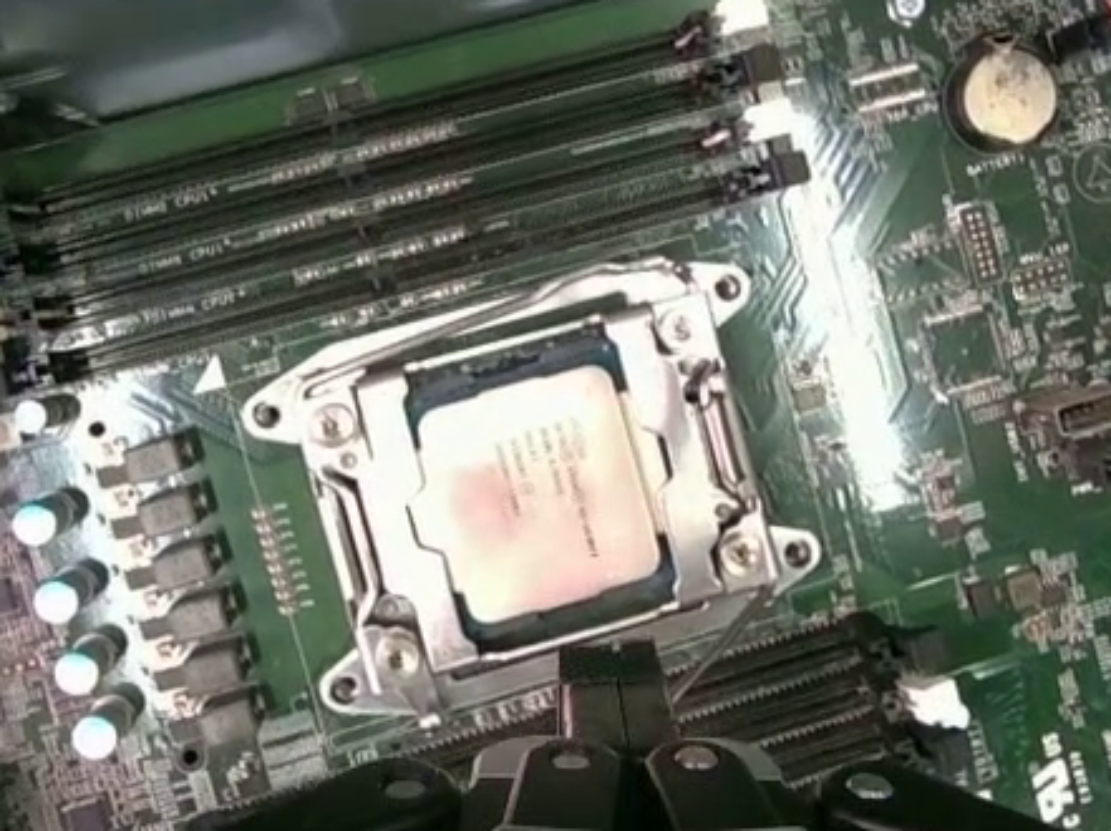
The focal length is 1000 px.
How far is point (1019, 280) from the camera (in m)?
0.21
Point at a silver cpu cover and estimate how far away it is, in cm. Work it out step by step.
Pixel: (527, 467)
Endpoints: (331, 546), (740, 428)
Size in pixels = √((740 - 331)² + (546 - 428)²) = 426 px
Actual size ≈ 8.2 cm
Depth = focal length × actual size / size in pixels = 1000 × 8.2 / 426 = 19.2 cm
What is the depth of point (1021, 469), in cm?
20.8
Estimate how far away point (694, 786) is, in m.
0.10
